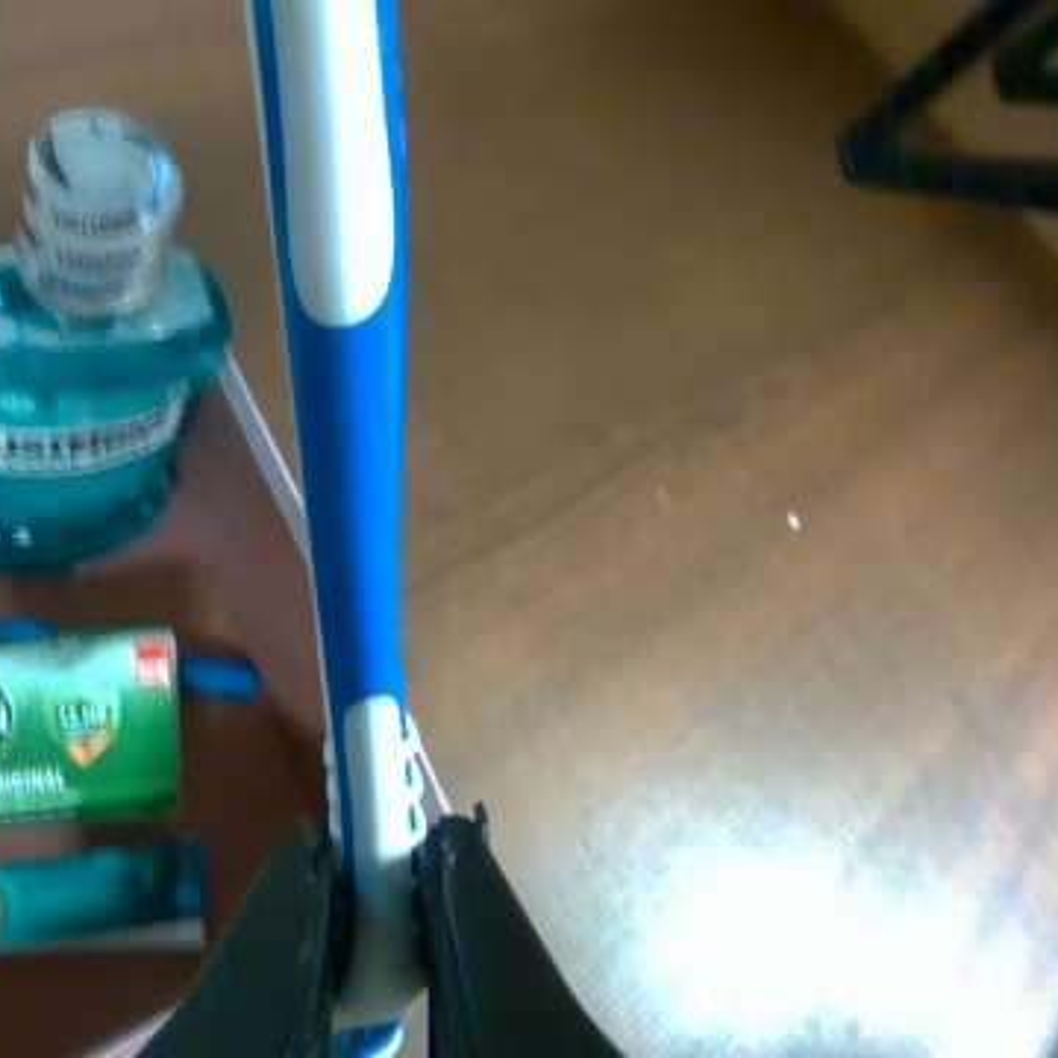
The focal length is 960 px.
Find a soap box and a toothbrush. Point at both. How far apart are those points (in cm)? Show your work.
Soap box: pixel (19, 730), depth: about 27.7 cm
Toothbrush: pixel (324, 42), depth: about 6.0 cm
Difference across the image: about 13.7 cm
Depth difference = 27.7 - 6.0 = 21.7 cm
Straight-line distance = sqrt(difference across the image^2 + depth difference^2) = sqrt(13.7^2 + 21.7^2) = 25.7 cm
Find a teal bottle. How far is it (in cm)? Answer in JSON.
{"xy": [77, 318], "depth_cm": 21.6}
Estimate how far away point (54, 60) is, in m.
0.438
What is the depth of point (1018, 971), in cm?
41.9
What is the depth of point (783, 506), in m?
0.487
